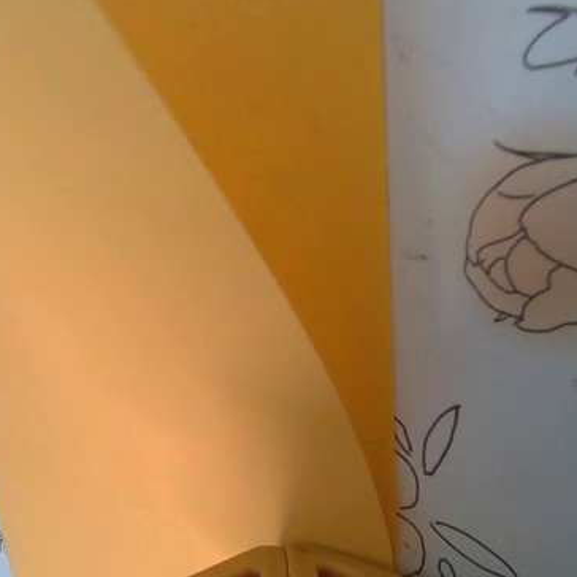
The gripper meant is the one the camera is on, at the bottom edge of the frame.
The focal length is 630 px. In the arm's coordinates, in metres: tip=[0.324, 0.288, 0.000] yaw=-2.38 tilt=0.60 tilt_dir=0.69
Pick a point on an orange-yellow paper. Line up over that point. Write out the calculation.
Orange-yellow paper: pixel (164, 428)
Going straight down, the gripper lands at: (293, 575)
Offset right in the image ≈ -0.022 m
Offset up in the image ≈ 0.019 m
Image right, in the arm's axes = (cos(yaw), sin(yaw)) = (cos(-2.38), sin(-2.38)) = (-0.724, -0.690)
Image up, in the arm's axes = (-sin(yaw), cos(yaw)) = (0.690, -0.724)
Move = offset right * image right + offset up * image up = -0.022 * (-0.724, -0.690) + 0.019 * (0.690, -0.724) = (0.029, 0.001) m
New position = tip + move = (0.324, 0.288) + (0.029, 0.001) = (0.353, 0.289) m
Distance to move = sqrt(0.029^2 + 0.001^2) = 0.029 m
Already lined up (within 0.02 m)? 0.029 >= 0.02, so no
